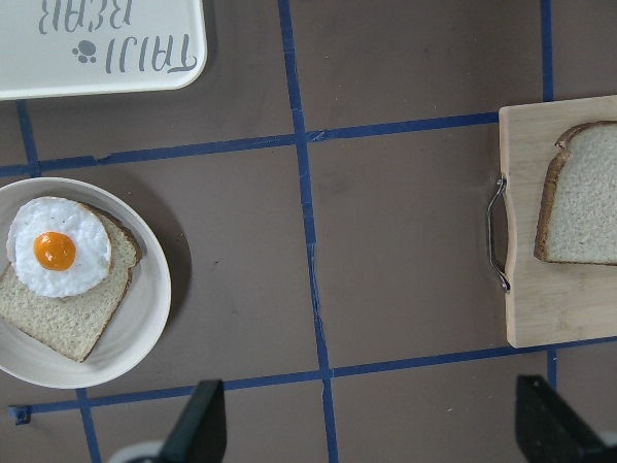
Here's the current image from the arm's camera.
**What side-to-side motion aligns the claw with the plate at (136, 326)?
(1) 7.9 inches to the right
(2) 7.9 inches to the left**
(2) 7.9 inches to the left

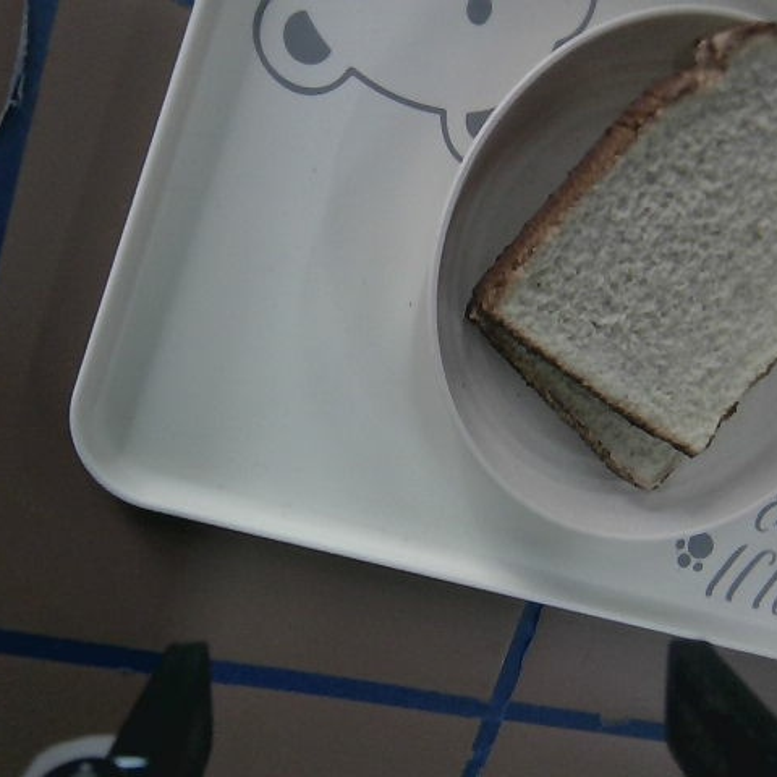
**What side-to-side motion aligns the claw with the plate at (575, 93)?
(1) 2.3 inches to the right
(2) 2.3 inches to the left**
(1) 2.3 inches to the right

